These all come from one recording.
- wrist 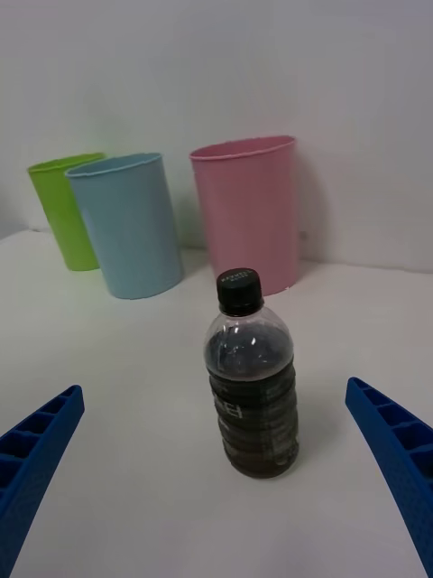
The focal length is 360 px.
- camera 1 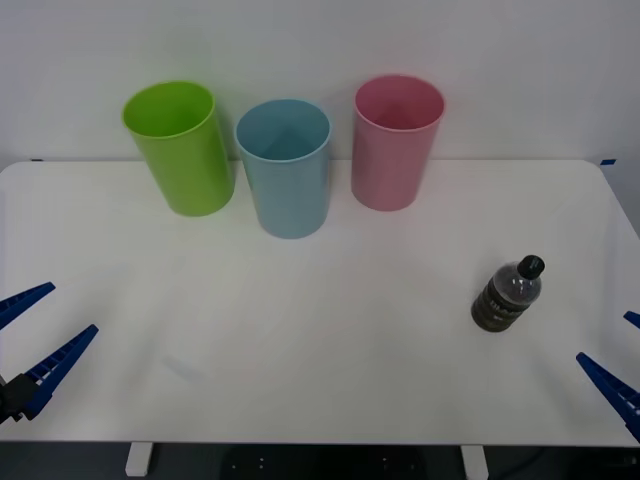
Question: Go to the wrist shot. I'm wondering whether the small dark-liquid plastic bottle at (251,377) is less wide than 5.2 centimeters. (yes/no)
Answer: No

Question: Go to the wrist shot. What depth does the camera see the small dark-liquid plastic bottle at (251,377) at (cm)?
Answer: Around 24.6 centimeters

